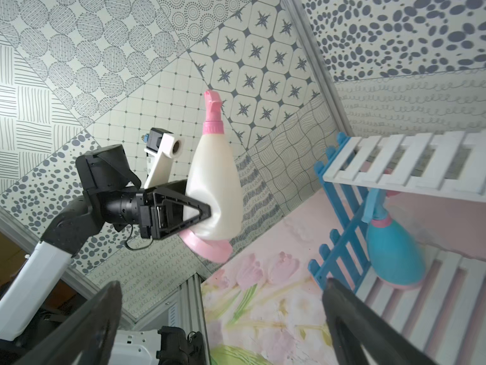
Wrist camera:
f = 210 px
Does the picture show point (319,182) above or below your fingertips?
Above.
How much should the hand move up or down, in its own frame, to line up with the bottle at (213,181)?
0.053 meters down.
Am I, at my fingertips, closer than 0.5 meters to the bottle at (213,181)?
Yes.
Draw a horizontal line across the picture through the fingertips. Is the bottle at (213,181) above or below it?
Above.
